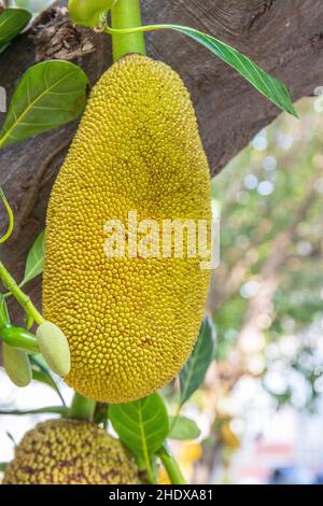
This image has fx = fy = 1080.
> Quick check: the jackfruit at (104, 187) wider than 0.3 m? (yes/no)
no
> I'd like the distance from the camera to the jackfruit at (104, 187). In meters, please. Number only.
1.157
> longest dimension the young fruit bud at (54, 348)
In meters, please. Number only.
0.055
